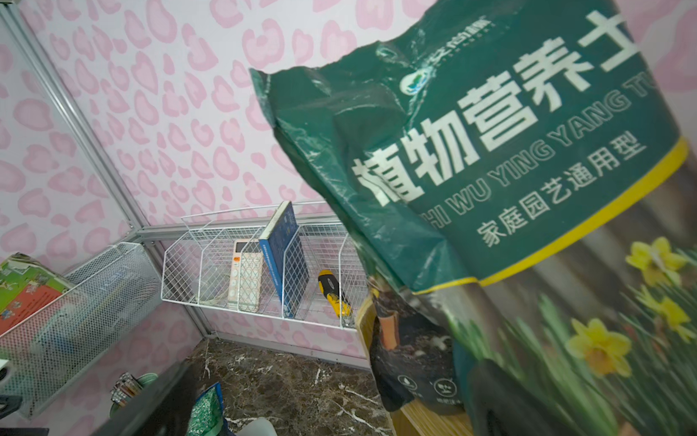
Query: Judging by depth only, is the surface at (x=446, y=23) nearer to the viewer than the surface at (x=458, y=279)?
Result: no
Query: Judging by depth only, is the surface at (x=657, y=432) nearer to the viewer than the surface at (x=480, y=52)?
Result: yes
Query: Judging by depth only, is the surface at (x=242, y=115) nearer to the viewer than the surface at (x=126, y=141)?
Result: yes
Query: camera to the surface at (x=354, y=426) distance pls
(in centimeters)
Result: ~58.8 cm
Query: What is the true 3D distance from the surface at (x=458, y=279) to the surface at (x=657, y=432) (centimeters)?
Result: ~8.9 cm
